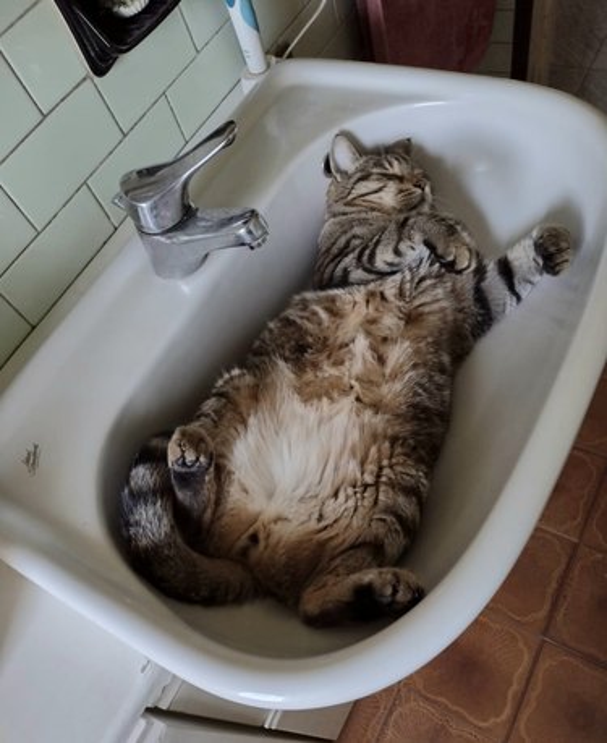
How far does the chrome faucet @ (180, 217) lie from the point of view of this shot?
a) 755 millimeters
b) 441 millimeters
-> a
What's the camera's distance to the cat @ (331, 410)?
a) 8861 millimeters
b) 1841 millimeters
c) 4039 millimeters
d) 839 millimeters
-> d
Can you tell me whether the surface at (588, 609) or the surface at (343, 89) is closer to the camera?
a) the surface at (588, 609)
b) the surface at (343, 89)
-> b
Please give distance of the surface at (588, 609) from the cat @ (331, 410).
a) 300 millimeters
b) 459 millimeters
c) 1075 millimeters
d) 702 millimeters
-> b
What is the distance between the camera and the surface at (347, 324)?
a) 894 millimeters
b) 562 millimeters
-> a
Measure the straight-line distance from the surface at (67, 136) to the chrome faucet @ (180, 217).
a) 121 millimeters
b) 237 millimeters
c) 464 millimeters
-> a
